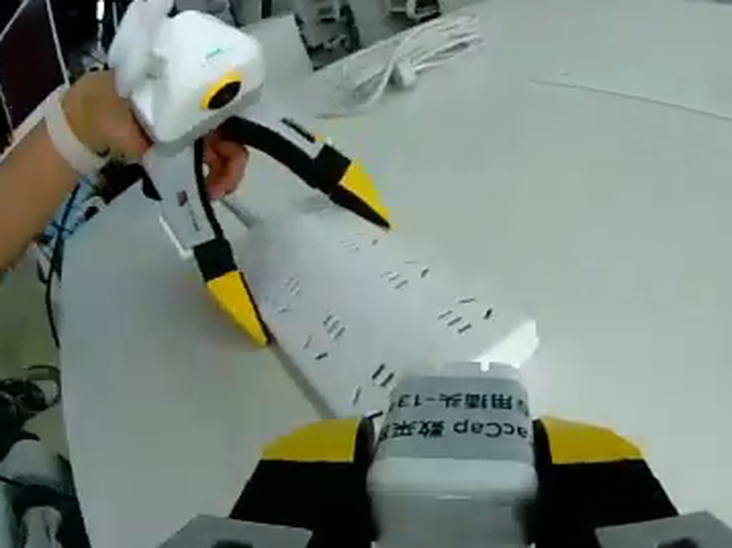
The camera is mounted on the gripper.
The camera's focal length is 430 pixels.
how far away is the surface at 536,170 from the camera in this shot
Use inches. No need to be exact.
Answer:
About 11 inches
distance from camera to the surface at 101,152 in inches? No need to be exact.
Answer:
About 11 inches
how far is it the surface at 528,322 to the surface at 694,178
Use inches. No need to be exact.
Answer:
About 7 inches
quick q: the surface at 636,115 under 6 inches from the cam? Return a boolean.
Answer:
False
